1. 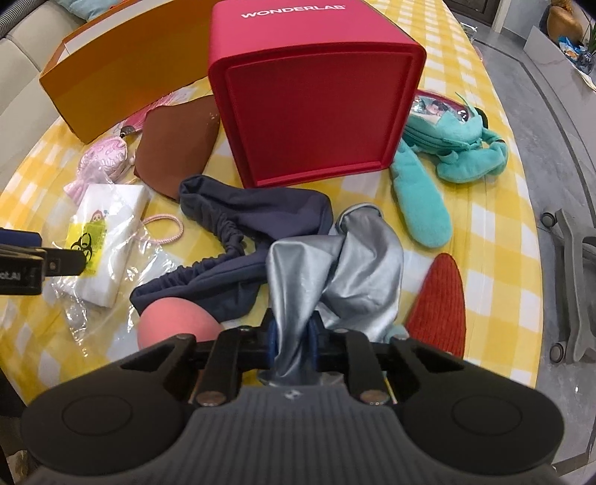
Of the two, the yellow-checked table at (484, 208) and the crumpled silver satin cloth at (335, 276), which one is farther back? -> The yellow-checked table.
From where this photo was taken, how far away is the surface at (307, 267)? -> 14.6 centimeters.
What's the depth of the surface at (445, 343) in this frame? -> 13.7 centimeters.
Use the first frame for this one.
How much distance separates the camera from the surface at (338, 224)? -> 17.8 centimeters.
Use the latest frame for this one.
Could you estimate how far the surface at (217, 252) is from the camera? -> 18.5 centimeters.
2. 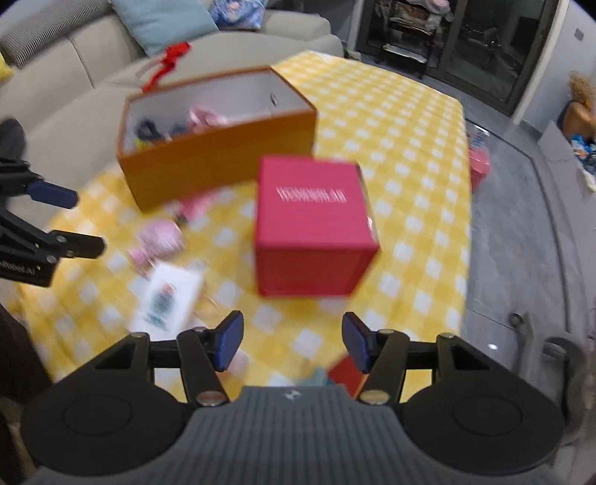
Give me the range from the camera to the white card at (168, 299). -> 29.3 centimeters.
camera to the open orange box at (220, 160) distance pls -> 36.7 centimeters.
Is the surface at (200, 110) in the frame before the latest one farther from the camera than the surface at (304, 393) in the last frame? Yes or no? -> Yes.
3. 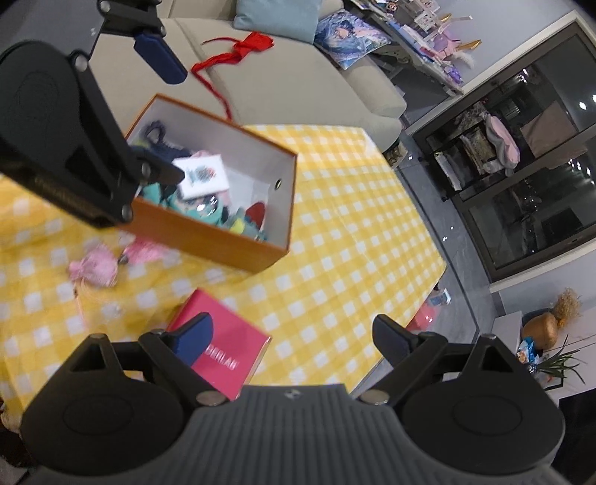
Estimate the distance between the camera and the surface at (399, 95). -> 114.1 centimeters.
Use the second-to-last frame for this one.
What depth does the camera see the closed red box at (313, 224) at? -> 24.7 centimeters.
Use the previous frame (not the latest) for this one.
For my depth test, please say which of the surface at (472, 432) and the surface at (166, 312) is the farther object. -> The surface at (166, 312).
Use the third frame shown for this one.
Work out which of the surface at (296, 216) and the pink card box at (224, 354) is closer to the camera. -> The pink card box at (224, 354).
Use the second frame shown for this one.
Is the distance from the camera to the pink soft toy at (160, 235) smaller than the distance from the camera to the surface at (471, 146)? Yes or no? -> Yes.
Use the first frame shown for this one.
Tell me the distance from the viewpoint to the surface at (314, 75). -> 12.0 centimeters.
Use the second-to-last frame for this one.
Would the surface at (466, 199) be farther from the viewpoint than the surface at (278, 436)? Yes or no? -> Yes.
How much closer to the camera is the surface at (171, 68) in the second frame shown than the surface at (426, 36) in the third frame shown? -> 75.9 centimeters.
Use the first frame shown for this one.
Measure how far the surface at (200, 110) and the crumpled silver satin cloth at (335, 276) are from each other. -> 20.8 centimeters.
